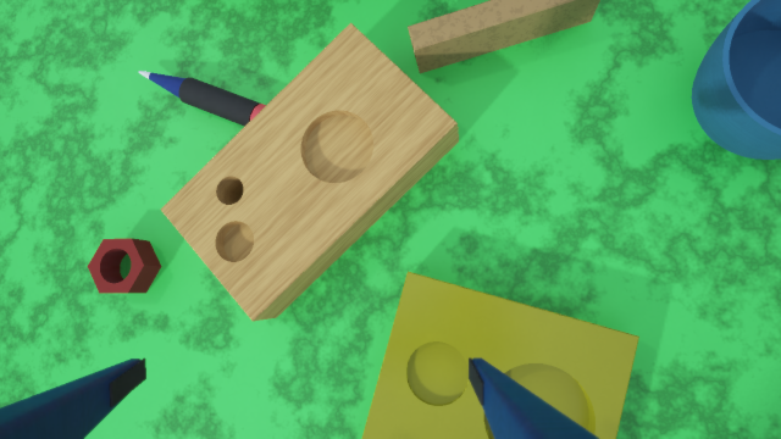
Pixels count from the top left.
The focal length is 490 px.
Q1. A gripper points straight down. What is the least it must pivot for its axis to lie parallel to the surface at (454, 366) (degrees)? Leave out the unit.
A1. 90

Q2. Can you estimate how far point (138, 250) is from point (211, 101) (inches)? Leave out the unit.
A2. 3.9

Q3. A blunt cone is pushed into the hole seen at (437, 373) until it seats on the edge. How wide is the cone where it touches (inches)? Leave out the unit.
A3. 1.2

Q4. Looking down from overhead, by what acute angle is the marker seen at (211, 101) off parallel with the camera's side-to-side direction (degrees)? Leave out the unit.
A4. 23

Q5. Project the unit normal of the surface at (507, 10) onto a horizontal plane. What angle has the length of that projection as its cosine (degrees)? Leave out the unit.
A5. 90

